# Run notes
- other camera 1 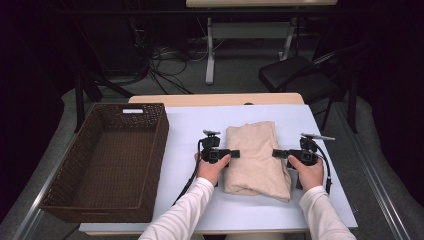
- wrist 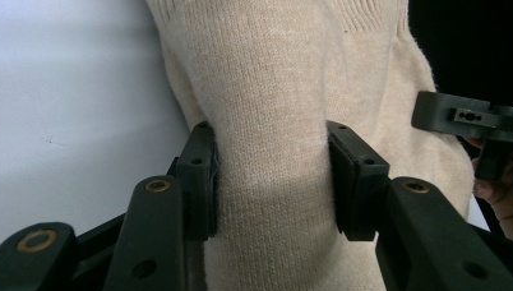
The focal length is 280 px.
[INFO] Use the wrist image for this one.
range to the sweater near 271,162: 87 mm
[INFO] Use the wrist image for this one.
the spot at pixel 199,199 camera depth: 80 mm
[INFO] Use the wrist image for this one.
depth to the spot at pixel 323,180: 91 mm
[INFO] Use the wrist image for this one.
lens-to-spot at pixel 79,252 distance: 62 mm
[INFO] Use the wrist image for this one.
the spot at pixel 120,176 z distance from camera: 104 mm
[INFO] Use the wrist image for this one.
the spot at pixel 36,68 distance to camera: 96 mm
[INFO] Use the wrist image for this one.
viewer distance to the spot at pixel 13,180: 84 mm
